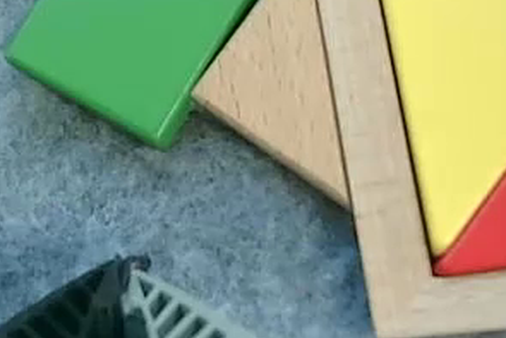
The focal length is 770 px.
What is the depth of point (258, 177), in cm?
14.5
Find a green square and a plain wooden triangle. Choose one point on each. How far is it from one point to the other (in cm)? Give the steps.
Green square: pixel (131, 19), depth ≈ 14.5 cm
Plain wooden triangle: pixel (282, 83), depth ≈ 13.7 cm
Difference in the image plane ≈ 3.0 cm
Depth difference = 14.5 - 13.7 = 0.8 cm
Total distance = sqrt(difference in the image plane^2 + depth difference^2) = sqrt(3.0^2 + 0.8^2) = 3.1 cm
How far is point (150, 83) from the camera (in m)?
0.142
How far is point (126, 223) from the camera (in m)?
0.150
